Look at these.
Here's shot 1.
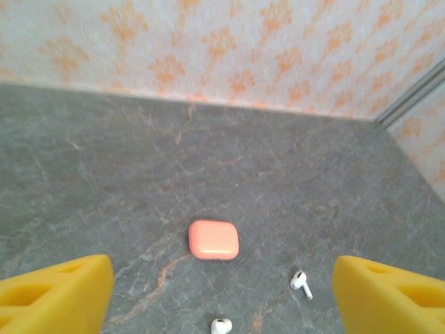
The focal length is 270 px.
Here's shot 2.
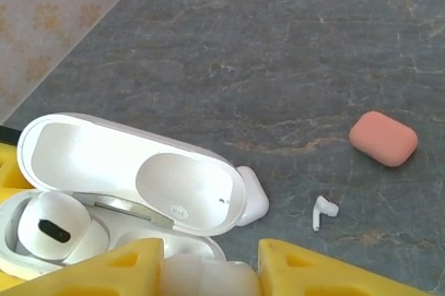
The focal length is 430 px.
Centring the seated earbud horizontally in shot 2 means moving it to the right.
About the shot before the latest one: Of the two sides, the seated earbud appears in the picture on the right.
